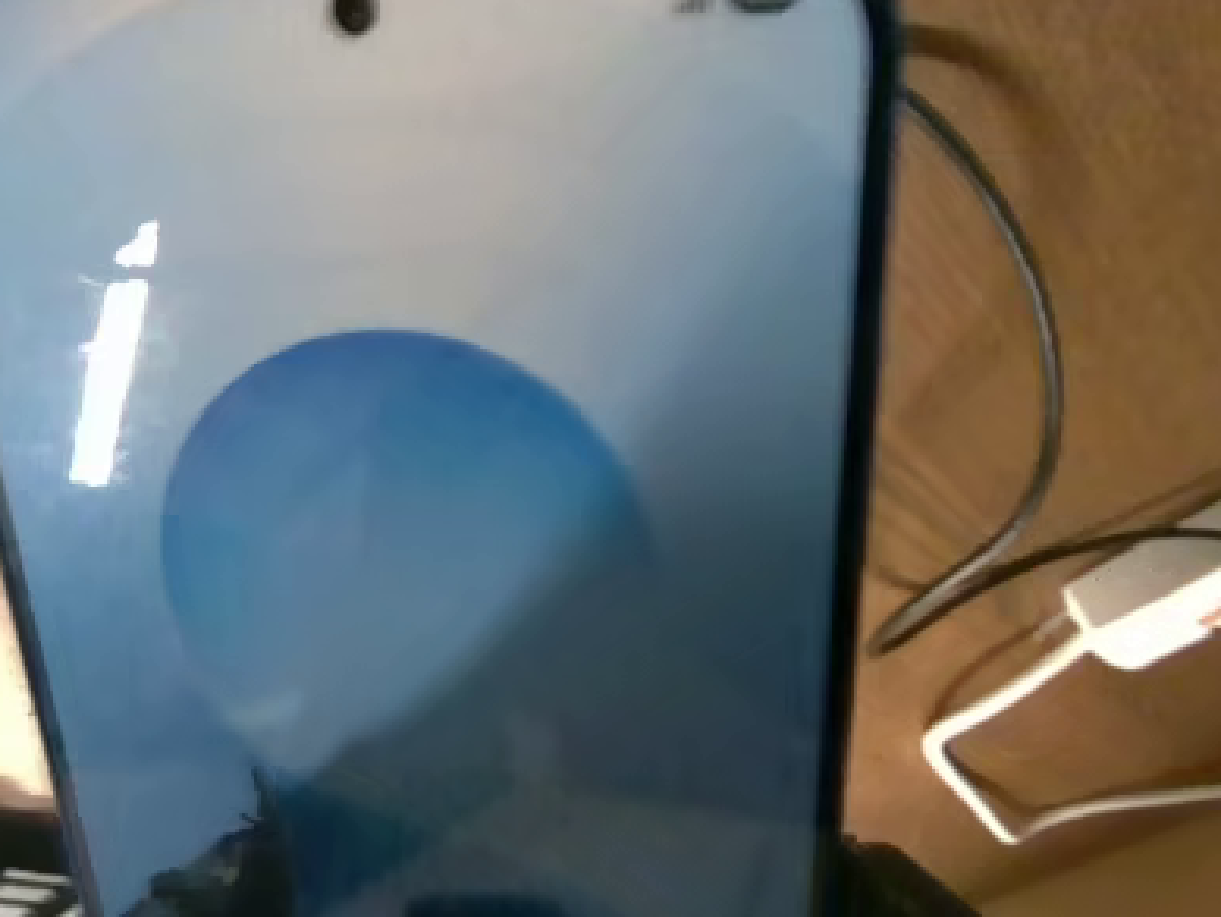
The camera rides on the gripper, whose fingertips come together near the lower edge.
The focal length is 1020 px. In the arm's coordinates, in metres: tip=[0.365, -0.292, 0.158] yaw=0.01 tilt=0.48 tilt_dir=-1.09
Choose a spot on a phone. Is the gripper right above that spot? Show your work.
Phone: pixel (403, 233)
Spot straight below the gripper: (572, 890)
Gap right in the picture ≈ -0.005 m
Gap up in the picture ≈ 0.051 m
Picture right, in the arm's axes = (cos(yaw), sin(yaw)) = (cos(0.01), sin(0.01)) = (1.000, 0.010)
Picture up, in the arm's axes = (-sin(yaw), cos(yaw)) = (-0.010, 1.000)
Move = gap right × picture right + gap up × picture up = -0.005 × (1.000, 0.010) + 0.051 × (-0.010, 1.000) = (-0.006, 0.051) m
Goal = tip + move = (0.365, -0.292) + (-0.006, 0.051) = (0.359, -0.241) m
Distance to move = √((-0.006)² + 0.051²) = 0.051 m
Lined up (within 0.02 m)? 0.051 ≥ 0.02, so no
